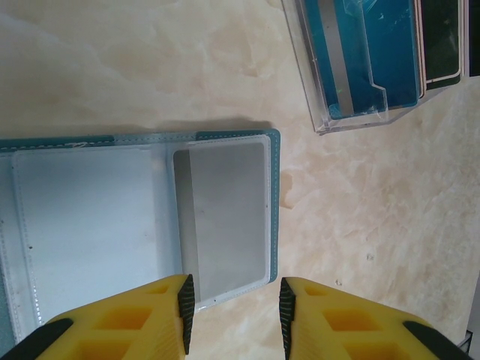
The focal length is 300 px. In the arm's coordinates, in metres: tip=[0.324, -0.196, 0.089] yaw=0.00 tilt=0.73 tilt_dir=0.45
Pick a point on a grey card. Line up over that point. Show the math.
Grey card: pixel (225, 217)
Where the gripper would land: (156, 236)
Error right in the picture ≈ 0.039 m
Error up in the picture ≈ 0.003 m
Picture right, in the arm's axes = (cos(yaw), sin(yaw)) = (cos(0.00), sin(0.00)) = (1.000, 0.000)
Picture up, in the arm's axes = (-sin(yaw), cos(yaw)) = (0.000, 1.000)
Move = error right * picture right + error up * picture up = 0.039 * (1.000, 0.000) + 0.003 * (0.000, 1.000) = (0.039, 0.003) m
Goal = tip + move = (0.324, -0.196) + (0.039, 0.003) = (0.363, -0.193) m
Length of the move = sqrt(0.039^2 + 0.003^2) = 0.039 m
Lined up before the move (within 0.02 m)? 0.039 >= 0.02, so no
